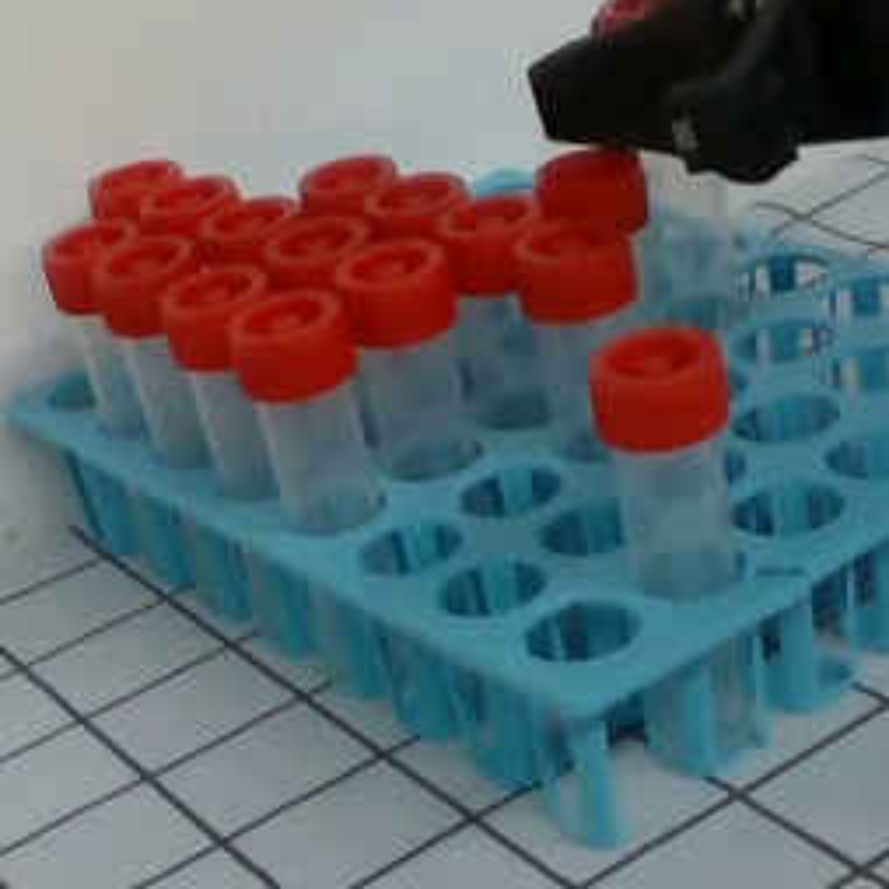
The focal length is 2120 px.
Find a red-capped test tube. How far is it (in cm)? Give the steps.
Location: (397, 285)
Edges: (384, 244), (440, 472)
Apparent span = √((440 - 384)² + (472 - 244)²) = 235 px
Physical span ≈ 6.0 cm
Distance = focal length · physical span / apparent span = 2120 · 6.0 / 235 = 54.1 cm
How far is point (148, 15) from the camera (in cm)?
62.5
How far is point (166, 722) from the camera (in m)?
0.57
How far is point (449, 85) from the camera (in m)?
0.70
